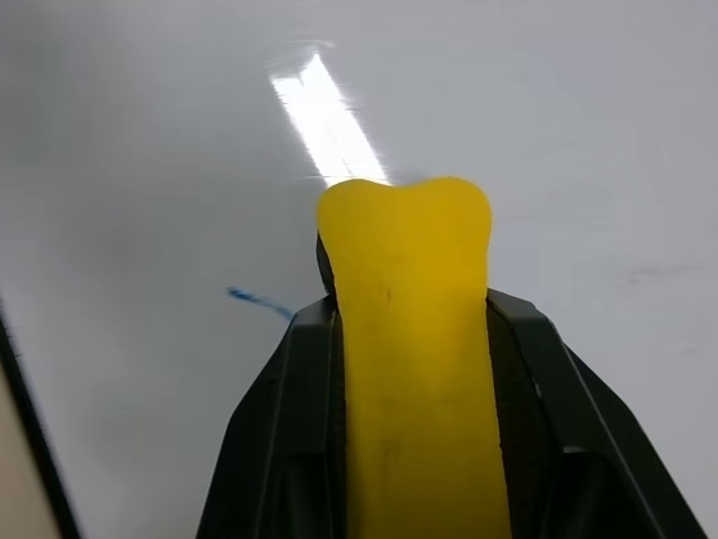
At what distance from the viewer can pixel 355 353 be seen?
84 millimetres

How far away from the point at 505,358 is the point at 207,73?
3.99 inches

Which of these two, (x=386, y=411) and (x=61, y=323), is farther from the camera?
(x=61, y=323)

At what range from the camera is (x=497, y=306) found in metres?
0.087

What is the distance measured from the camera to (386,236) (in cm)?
9.2

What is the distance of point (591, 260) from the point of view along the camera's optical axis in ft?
0.405

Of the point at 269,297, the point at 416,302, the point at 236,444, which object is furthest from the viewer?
the point at 269,297

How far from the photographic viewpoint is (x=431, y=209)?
9.6 cm

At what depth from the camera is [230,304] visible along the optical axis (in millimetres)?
117

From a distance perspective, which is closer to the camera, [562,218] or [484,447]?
[484,447]

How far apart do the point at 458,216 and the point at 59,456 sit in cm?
10.2

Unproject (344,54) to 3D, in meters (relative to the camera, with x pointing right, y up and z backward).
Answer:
(-0.004, 0.056, -0.131)

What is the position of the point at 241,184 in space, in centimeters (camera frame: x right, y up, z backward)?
(-2.9, 2.1, -12.4)

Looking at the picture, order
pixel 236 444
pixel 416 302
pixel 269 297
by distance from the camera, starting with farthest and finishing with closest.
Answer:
pixel 269 297 → pixel 416 302 → pixel 236 444

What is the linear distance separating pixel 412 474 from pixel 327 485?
0.067 ft

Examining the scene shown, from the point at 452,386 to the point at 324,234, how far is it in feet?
0.114

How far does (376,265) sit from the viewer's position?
0.296ft

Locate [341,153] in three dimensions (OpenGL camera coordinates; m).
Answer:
(-0.004, 0.029, -0.127)

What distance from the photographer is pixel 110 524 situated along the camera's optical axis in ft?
0.364

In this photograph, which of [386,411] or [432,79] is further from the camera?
[432,79]

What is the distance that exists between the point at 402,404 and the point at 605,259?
0.238 feet

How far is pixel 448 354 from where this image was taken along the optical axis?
0.085m

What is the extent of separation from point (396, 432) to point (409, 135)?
0.077 metres
